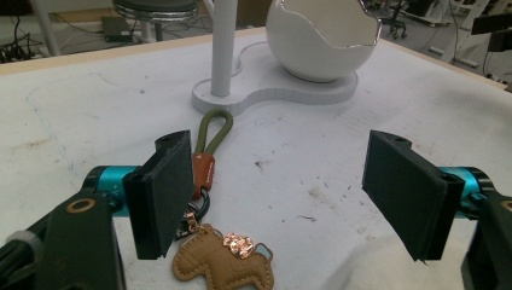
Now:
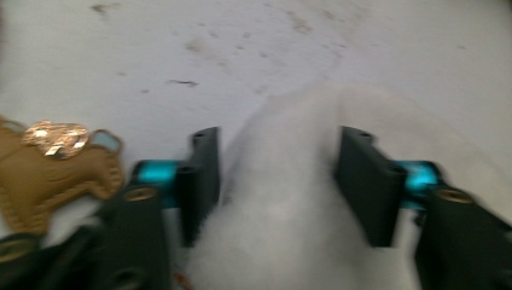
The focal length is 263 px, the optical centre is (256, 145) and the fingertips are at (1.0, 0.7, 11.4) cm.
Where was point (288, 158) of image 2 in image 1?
out of view
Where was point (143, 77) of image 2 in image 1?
[282, 211]
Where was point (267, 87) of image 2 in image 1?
[365, 229]
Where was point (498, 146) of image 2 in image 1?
out of view
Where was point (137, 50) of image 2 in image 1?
[278, 192]
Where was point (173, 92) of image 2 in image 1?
[300, 223]
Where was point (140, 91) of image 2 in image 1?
[280, 220]
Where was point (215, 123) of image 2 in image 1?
[328, 251]
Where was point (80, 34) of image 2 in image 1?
[248, 179]
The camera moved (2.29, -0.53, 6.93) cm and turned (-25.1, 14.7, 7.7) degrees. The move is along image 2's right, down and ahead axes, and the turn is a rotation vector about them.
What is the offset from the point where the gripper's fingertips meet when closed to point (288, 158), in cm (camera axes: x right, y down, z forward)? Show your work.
Match in image 1: out of view, so can't triangulate
Depth by eye: about 12.4 cm
Right of the camera = (x - centre x) * depth / focal length = (288 - 256) * 12.4 / 263 = 1.5 cm
Down from the camera = (y - centre y) * depth / focal length = (158 - 145) * 12.4 / 263 = 0.6 cm
From the fingertips = (right, down, depth) - fingertips = (1.5, 0.6, 12.4) - (1.0, 0.7, 11.4) = (0.5, -0.1, 1.0) cm
Between the fingers? maybe
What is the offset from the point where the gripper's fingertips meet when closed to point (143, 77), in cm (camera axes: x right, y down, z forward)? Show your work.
Match in image 1: (282, 211)
Lens distortion: small
Corrected for the turn = (282, 211) rotated by (25.1, -14.7, -7.7) degrees = (214, 94)
Shift in x = 214 - 143 = 71 px
Pixels from centre = 214 - 256 = -42 px
Depth = (focal length * move right - pixels from centre * move ahead) / shift = (263 * 2.29 - (-42) * 6.93) / 71 = (602.27 - (-291.06)) / 71 = 893.33 / 71 = 12.6 cm
Right of the camera = (x - centre x) * depth / focal length = (143 - 256) * 12.6 / 263 = -5.4 cm
Down from the camera = (y - centre y) * depth / focal length = (77 - 145) * 12.6 / 263 = -3.3 cm
From the fingertips = (right, down, depth) - fingertips = (-5.4, -3.3, 12.6) - (1.0, 0.7, 11.4) = (-6.4, -4.0, 1.2) cm
Between the fingers? no
